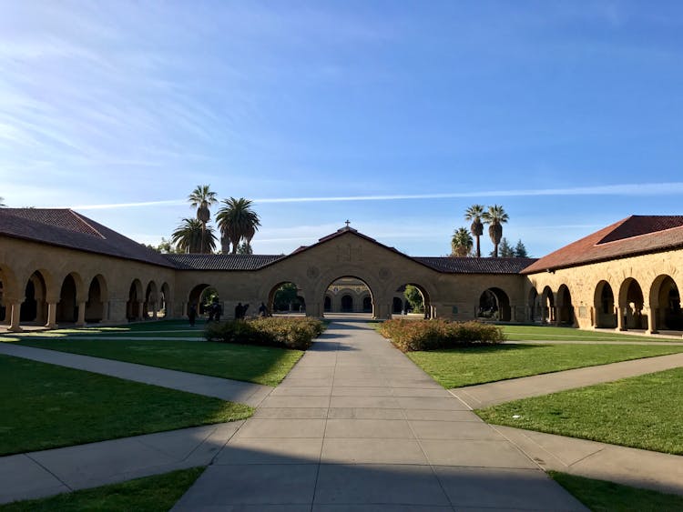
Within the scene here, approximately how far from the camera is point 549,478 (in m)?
5.16

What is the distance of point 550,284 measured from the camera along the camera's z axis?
37.8 metres

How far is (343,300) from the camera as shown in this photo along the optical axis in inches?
3127

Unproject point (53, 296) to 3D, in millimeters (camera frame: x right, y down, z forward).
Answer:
(-15418, 2192, 25672)

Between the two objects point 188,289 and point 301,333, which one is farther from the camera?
point 188,289

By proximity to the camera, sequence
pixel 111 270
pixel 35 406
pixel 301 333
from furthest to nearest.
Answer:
1. pixel 111 270
2. pixel 301 333
3. pixel 35 406

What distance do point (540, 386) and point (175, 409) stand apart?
749cm

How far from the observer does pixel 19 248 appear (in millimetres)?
22656

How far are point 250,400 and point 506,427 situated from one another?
4.50m

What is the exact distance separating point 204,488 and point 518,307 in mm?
42870

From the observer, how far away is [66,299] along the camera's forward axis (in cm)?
3453

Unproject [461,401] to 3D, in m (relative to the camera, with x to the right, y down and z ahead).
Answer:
(2.25, 2.74, 9.02)

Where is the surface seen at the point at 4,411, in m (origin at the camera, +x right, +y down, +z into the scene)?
(-5.38, 2.48, 7.65)

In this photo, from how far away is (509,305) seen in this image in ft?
145

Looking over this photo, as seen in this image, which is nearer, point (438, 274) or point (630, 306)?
point (630, 306)

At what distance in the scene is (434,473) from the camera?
5.25m

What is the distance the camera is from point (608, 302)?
35438 millimetres

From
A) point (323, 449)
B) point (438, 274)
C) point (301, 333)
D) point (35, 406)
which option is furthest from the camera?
point (438, 274)

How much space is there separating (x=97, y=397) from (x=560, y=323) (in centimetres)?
3640

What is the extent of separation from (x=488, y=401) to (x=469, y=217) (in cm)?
6166

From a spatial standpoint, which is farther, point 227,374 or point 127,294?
point 127,294

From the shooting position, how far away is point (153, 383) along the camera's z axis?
1027 centimetres

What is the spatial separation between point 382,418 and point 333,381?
3.48 metres
